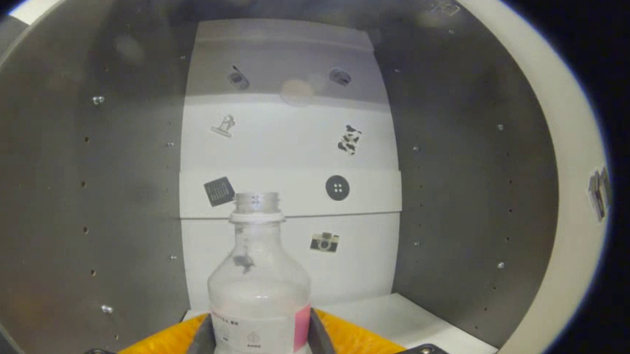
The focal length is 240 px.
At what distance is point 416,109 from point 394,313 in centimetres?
37.1

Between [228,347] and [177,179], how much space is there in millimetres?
288

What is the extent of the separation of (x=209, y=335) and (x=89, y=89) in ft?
0.661

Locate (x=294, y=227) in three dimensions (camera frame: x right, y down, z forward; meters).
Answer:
(-0.030, 0.089, 0.354)

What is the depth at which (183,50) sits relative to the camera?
0.970 ft

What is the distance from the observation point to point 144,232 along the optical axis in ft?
0.588

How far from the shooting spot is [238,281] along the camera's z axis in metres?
0.100

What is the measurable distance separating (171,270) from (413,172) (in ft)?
1.345

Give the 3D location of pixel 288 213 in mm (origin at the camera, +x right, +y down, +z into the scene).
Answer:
(-40, 64, 353)

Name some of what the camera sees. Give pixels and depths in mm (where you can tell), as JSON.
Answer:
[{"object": "white shelf", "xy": [430, 329], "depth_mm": 229}, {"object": "clear plastic bottle", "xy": [258, 275]}, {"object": "grey cabinet", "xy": [75, 224], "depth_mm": 79}]

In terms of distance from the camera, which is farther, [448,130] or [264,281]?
[448,130]

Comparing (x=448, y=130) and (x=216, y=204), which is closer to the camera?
(x=448, y=130)

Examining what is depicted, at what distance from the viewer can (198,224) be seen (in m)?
0.315

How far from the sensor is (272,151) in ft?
1.193

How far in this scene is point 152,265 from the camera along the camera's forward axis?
0.186 meters

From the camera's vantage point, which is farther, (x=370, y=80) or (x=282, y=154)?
(x=370, y=80)

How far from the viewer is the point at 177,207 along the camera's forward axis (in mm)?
294

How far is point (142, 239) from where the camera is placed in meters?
0.172
